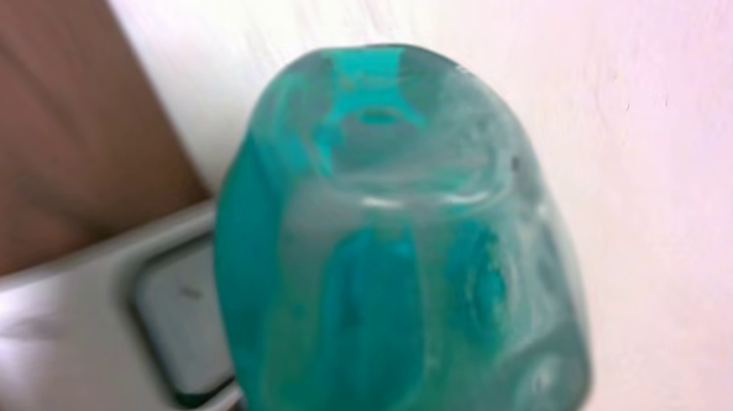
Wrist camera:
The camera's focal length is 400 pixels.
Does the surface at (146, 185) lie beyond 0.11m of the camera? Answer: yes
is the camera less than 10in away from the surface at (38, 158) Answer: yes
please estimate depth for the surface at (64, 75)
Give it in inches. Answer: 8.1in
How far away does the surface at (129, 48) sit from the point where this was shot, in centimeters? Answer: 24.1cm
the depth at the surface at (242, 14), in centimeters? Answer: 21.3cm
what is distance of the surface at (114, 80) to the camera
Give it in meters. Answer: 0.230m
